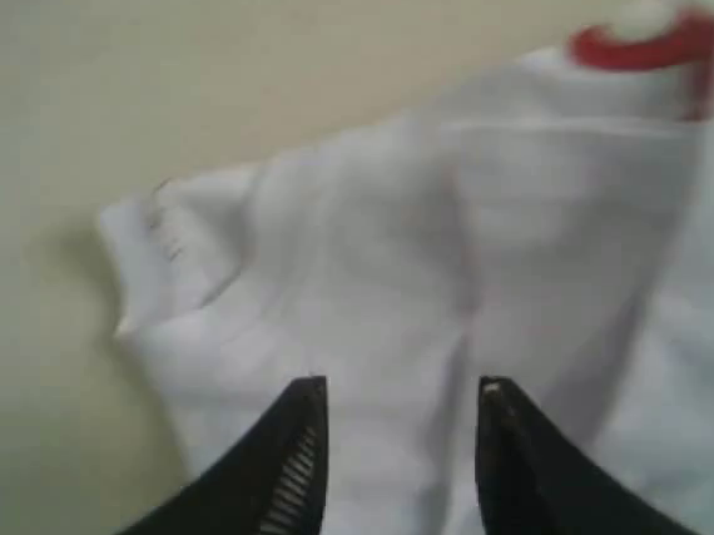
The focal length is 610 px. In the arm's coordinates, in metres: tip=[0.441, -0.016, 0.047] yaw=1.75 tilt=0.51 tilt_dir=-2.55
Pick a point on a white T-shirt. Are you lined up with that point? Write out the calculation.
White T-shirt: at (439, 247)
Where the gripper would land: (455, 384)
Error right in the image ≈ -0.005 m
Error up in the image ≈ 0.044 m
Image right, in the arm's axes = (cos(yaw), sin(yaw)) = (cos(1.75), sin(1.75)) = (-0.178, 0.984)
Image up, in the arm's axes = (-sin(yaw), cos(yaw)) = (-0.984, -0.178)
Move = error right · image right + error up · image up = -0.005 · (-0.178, 0.984) + 0.044 · (-0.984, -0.178) = (-0.042, -0.013) m
Target = tip + move = (0.441, -0.016) + (-0.042, -0.013) = (0.399, -0.029) m
Length of the move = √((-0.042)² + (-0.013)²) = 0.044 m
Lined up (within 0.02 m)? 0.044 ≥ 0.02, so no
